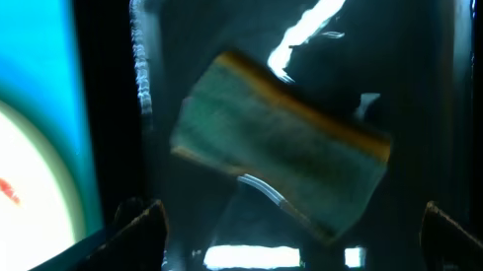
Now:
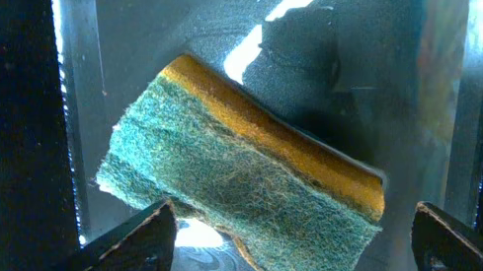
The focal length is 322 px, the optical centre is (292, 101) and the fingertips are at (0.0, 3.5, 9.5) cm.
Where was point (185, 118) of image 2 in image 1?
[235, 92]
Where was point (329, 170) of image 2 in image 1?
[345, 129]
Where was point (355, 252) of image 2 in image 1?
[369, 190]
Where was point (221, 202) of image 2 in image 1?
[265, 155]
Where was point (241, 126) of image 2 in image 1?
[276, 97]
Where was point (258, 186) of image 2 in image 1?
[290, 142]
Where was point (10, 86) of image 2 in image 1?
[102, 76]
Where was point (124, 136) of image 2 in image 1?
[191, 106]
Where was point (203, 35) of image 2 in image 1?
[244, 35]
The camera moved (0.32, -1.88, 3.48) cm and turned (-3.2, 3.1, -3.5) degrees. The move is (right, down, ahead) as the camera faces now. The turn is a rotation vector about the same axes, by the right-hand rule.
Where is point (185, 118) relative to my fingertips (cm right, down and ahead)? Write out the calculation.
In image 1: (235, 92)
Lens distortion: small
With the camera's turn undone = (235, 92) rotated by (3.2, -3.1, 3.5) degrees = (218, 70)
Parallax in y = 70 - 118 = -48 px
Pixels from centre = 70 - 101 = -31 px
Depth = (focal length · move down - pixels from centre · move ahead) / parallax = (322 · (-1.88) - (-31) · 3.48) / (-48) = (-605.36 - (-107.88)) / (-48) = -497.48 / (-48) = 10.4 cm
Right of the camera = (x - centre x) · depth / focal length = (185 - 292) · 10.4 / 322 = -3.5 cm
Down from the camera = (y - centre y) · depth / focal length = (118 - 101) · 10.4 / 322 = 0.5 cm
From the fingertips = (right, down, depth) - fingertips = (-3.5, 0.5, 10.4) - (0.0, 3.5, 9.5) = (-3.5, -3.0, 0.9) cm
If I closed now, would that point be between the fingertips? no
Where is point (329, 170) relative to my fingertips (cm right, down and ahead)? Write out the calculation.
In image 1: (345, 129)
Lens distortion: small
With the camera's turn undone = (345, 129) rotated by (3.2, -3.1, 3.5) degrees = (326, 113)
Parallax in y = 113 - 170 = -57 px
Pixels from centre = 113 - 101 = 12 px
Depth = (focal length · move down - pixels from centre · move ahead) / parallax = (322 · (-1.88) - 12 · 3.48) / (-57) = (-605.36 - 41.76) / (-57) = -647.12 / (-57) = 11.4 cm
Right of the camera = (x - centre x) · depth / focal length = (329 - 292) · 11.4 / 322 = 1.3 cm
Down from the camera = (y - centre y) · depth / focal length = (170 - 101) · 11.4 / 322 = 2.4 cm
From the fingertips = (right, down, depth) - fingertips = (1.3, 2.4, 11.4) - (0.0, 3.5, 9.5) = (1.3, -1.1, 1.9) cm
If I closed now, would that point be between the fingertips? no
